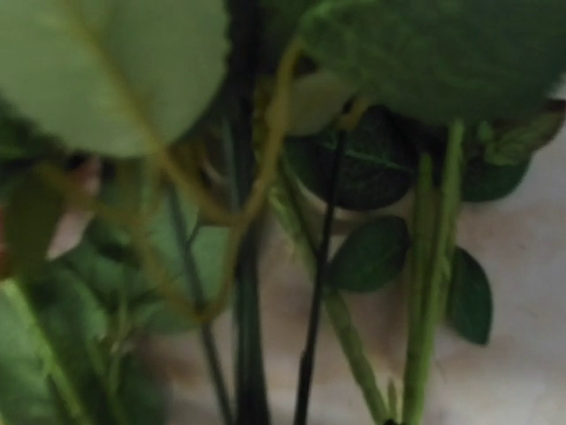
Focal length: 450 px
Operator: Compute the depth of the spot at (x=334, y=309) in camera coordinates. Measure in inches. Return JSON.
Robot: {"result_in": 5.3}
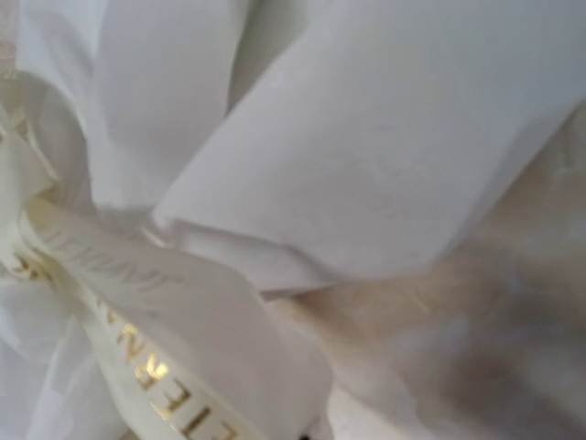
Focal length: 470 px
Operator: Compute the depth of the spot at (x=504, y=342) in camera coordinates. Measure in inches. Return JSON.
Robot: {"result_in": 4.6}
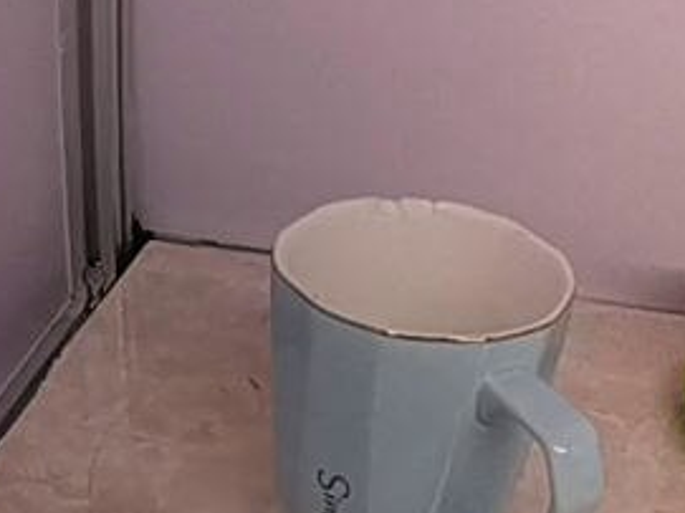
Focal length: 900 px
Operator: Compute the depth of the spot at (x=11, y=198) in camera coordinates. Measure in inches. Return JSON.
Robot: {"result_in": 16.9}
